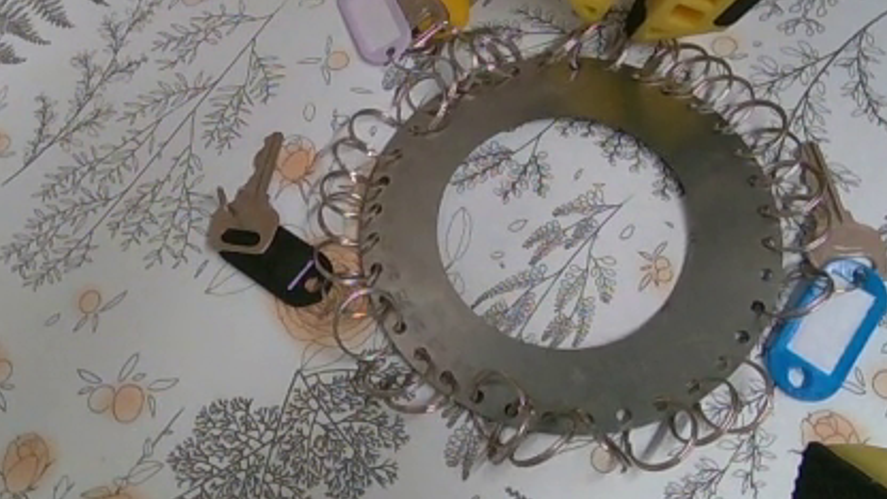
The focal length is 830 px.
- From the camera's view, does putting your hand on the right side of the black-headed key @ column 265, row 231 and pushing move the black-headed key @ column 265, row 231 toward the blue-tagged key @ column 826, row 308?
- No.
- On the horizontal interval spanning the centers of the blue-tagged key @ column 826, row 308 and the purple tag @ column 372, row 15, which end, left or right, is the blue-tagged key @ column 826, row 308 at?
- Right.
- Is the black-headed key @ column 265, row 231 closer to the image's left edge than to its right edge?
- Yes.
